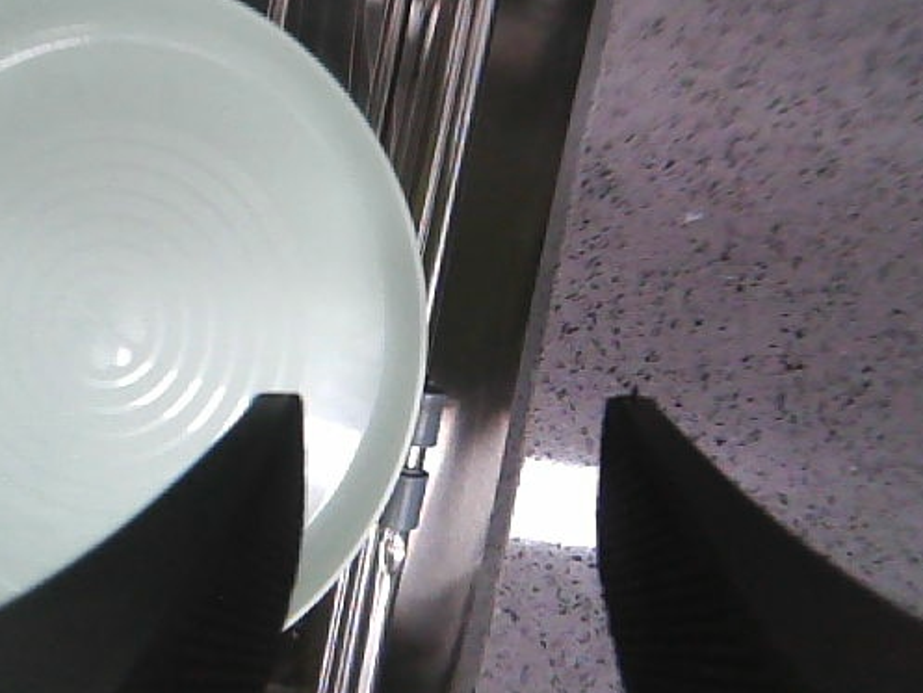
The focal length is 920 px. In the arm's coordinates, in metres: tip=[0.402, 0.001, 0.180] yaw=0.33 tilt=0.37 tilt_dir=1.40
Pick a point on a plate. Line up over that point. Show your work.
Plate: pixel (140, 223)
Where the gripper would land: (364, 328)
Error right in the image ~ -0.059 m
Error up in the image ~ 0.026 m
Image right, in the arm's axes = (cos(yaw), sin(yaw)) = (cos(0.33), sin(0.33)) = (0.946, 0.324)
Image up, in the arm's axes = (-sin(yaw), cos(yaw)) = (-0.324, 0.946)
Move = error right * image right + error up * image up = -0.059 * (0.946, 0.324) + 0.026 * (-0.324, 0.946) = (-0.064, 0.005) m
New position = tip + move = (0.402, 0.001) + (-0.064, 0.005) = (0.338, 0.006) m
Length of the move = sqrt((-0.064)**2 + 0.005**2) = 0.064 m
Already lined up (within 0.02 m)? 0.064 >= 0.02, so no
